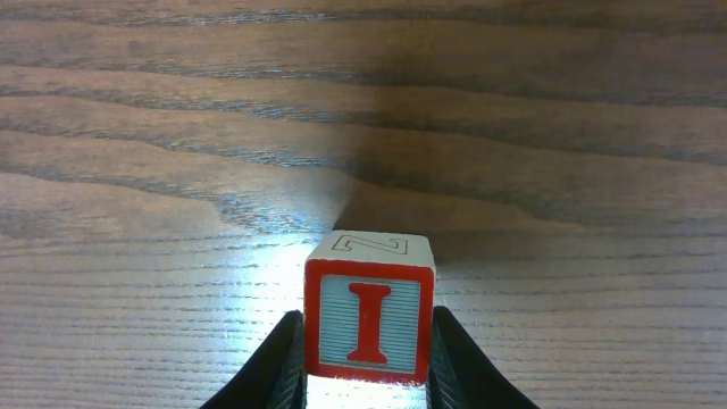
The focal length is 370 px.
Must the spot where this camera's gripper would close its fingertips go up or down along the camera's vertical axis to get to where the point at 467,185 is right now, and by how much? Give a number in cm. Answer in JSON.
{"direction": "up", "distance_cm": 4.0}

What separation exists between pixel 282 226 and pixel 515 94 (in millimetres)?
78

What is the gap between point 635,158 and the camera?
102 millimetres

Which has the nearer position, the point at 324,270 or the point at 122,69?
the point at 324,270

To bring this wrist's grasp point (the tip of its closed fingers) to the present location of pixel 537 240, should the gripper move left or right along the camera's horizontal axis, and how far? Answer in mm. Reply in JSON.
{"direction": "right", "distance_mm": 53}

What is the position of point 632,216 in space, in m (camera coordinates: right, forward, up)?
(0.078, 0.105, -0.004)

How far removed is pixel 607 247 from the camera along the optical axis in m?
0.108

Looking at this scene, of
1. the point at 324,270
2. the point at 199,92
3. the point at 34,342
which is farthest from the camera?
the point at 34,342

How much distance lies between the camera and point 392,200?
11.1 centimetres

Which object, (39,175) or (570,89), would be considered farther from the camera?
(39,175)

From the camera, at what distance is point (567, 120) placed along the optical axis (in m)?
0.101

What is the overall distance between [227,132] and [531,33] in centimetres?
9.0

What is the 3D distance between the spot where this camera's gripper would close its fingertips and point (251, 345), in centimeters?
5.1

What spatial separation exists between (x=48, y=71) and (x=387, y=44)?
0.104m

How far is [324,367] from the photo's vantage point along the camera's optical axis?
85mm

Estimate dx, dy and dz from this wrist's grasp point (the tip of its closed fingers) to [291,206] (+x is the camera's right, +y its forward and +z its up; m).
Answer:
(-0.021, 0.019, 0.034)

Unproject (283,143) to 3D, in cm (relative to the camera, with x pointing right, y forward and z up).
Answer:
(-2.3, 11.0, 1.8)

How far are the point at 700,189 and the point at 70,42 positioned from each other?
187mm

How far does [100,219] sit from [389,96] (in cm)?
10.3

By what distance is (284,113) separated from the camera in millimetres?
108

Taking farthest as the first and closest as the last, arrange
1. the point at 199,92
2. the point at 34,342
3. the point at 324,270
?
the point at 34,342 > the point at 199,92 > the point at 324,270

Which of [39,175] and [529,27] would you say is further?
[39,175]

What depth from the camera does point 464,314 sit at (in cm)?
11.6

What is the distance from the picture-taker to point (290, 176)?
0.112 meters

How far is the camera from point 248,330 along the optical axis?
12.5 centimetres

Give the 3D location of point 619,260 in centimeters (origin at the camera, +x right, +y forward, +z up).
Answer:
(7.7, 10.8, -1.7)
